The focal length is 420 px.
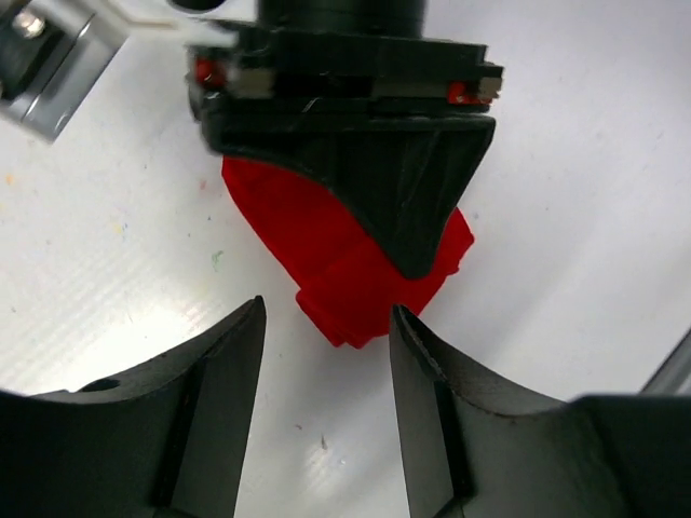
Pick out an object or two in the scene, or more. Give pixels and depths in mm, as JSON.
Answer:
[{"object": "red sock", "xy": [324, 259], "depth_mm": 209}]

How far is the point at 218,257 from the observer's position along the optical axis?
8.53 inches

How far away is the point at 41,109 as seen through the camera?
11.3 cm

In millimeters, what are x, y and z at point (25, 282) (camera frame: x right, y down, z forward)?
(-154, 10, 202)

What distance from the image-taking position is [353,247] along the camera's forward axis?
0.672 ft

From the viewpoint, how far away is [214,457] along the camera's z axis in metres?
0.10

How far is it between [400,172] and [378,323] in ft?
0.25

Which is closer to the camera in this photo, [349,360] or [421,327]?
[421,327]

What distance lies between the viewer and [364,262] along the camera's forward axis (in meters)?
0.20

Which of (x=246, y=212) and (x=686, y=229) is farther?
(x=686, y=229)

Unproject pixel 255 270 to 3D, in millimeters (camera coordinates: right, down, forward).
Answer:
(-46, 4, 218)

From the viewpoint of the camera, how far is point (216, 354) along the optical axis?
96mm

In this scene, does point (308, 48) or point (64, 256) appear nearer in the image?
point (308, 48)

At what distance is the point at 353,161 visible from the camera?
0.471 feet

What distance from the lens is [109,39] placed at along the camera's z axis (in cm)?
11.2

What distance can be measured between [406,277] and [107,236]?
149 millimetres

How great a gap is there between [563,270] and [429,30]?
0.534 feet

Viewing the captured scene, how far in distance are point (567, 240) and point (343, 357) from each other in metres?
0.15
